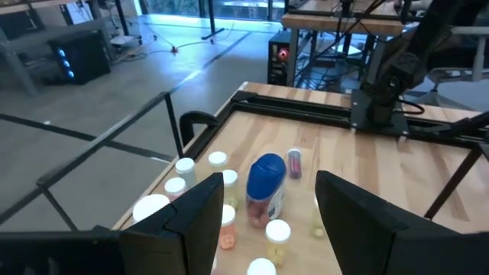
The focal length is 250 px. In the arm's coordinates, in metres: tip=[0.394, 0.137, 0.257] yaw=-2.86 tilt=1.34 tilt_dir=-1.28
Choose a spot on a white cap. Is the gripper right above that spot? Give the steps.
White cap: pixel (277, 230)
Where the gripper would land: below the image
Error right in the image ~ 0.020 m
Error up in the image ~ 0.089 m
Image right, in the arm's axes = (cos(yaw), sin(yaw)) = (cos(-2.86), sin(-2.86)) = (-0.961, -0.278)
Image up, in the arm's axes = (-sin(yaw), cos(yaw)) = (0.278, -0.961)
Move = error right * image right + error up * image up = 0.020 * (-0.961, -0.278) + 0.089 * (0.278, -0.961) = (0.006, -0.091) m
Target = tip + move = (0.394, 0.137) + (0.006, -0.091) = (0.400, 0.046) m
Distance to move = sqrt(0.006**2 + (-0.091)**2) = 0.091 m
Lined up (within 0.02 m)? 0.091 >= 0.02, so no
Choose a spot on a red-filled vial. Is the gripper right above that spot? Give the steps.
Red-filled vial: pixel (294, 153)
Where the gripper would land: below the image
Error right in the image ~ 0.080 m
Error up in the image ~ 0.323 m
Image right, in the arm's axes = (cos(yaw), sin(yaw)) = (cos(-2.86), sin(-2.86)) = (-0.961, -0.278)
Image up, in the arm's axes = (-sin(yaw), cos(yaw)) = (0.278, -0.961)
Move = error right * image right + error up * image up = 0.080 * (-0.961, -0.278) + 0.323 * (0.278, -0.961) = (0.013, -0.333) m
Target = tip + move = (0.394, 0.137) + (0.013, -0.333) = (0.407, -0.196) m
Distance to move = sqrt(0.013**2 + (-0.333)**2) = 0.333 m
Lined up (within 0.02 m)? 0.333 >= 0.02, so no
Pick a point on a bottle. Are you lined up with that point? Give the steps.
Bottle: pixel (186, 164)
Where the gripper would land: below the image
Error right in the image ~ -0.101 m
Error up in the image ~ 0.196 m
Image right, in the arm's axes = (cos(yaw), sin(yaw)) = (cos(-2.86), sin(-2.86)) = (-0.961, -0.278)
Image up, in the arm's axes = (-sin(yaw), cos(yaw)) = (0.278, -0.961)
Move = error right * image right + error up * image up = -0.101 * (-0.961, -0.278) + 0.196 * (0.278, -0.961) = (0.152, -0.160) m
Target = tip + move = (0.394, 0.137) + (0.152, -0.160) = (0.546, -0.023) m
Distance to move = sqrt(0.152**2 + (-0.160)**2) = 0.221 m
Lined up (within 0.02 m)? 0.221 >= 0.02, so no
